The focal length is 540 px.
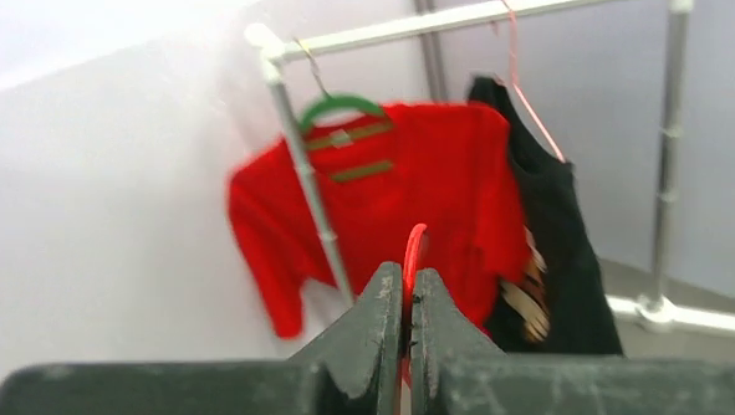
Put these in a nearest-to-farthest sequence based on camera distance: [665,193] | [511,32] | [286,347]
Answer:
[665,193]
[511,32]
[286,347]

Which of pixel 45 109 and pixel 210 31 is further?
pixel 210 31

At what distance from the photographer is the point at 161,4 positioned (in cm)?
68.8

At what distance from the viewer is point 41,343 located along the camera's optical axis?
2.213 ft

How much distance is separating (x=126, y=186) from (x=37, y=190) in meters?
0.10

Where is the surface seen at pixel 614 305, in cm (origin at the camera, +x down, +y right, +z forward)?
(16.4, 41.5, 86.6)

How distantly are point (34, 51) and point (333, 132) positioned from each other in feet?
1.13

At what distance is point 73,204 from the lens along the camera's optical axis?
2.192 feet

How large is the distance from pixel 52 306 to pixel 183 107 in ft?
0.96

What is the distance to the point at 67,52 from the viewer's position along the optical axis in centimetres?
62.9

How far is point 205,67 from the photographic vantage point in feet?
2.45

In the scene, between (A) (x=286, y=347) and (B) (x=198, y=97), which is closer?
(B) (x=198, y=97)

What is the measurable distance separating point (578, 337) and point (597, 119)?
444 mm

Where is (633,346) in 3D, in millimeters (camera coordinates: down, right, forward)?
(220, 421, 813)

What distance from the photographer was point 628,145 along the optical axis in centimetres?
86.5

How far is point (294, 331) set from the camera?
0.90m

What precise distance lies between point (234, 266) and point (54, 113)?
1.072ft

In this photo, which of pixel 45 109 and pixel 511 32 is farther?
pixel 511 32

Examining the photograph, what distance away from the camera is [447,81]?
106.9 centimetres

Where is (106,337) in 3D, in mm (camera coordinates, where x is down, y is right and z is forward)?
(170, -339, 727)

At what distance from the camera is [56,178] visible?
65.0 centimetres

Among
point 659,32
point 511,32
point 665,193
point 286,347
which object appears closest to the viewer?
point 665,193

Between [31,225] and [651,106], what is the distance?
2.820ft
